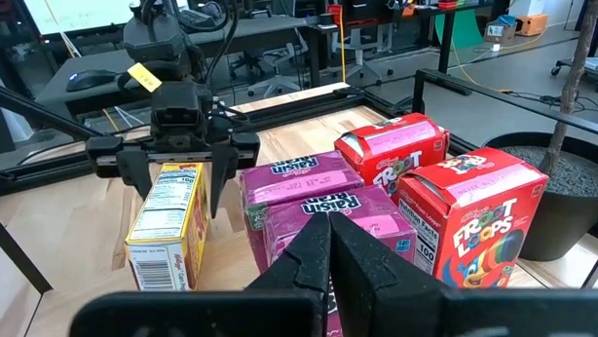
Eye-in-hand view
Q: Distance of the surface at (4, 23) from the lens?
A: The depth is 258.2 cm.
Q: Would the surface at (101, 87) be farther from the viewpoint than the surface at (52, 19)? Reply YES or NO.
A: NO
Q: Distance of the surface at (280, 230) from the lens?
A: I'd say 15.7 cm.
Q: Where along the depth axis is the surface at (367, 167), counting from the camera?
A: Close to 21.4 cm.
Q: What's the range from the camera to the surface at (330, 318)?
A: The depth is 17.1 cm.
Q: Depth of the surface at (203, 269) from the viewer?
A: It's roughly 30.4 cm from the lens.
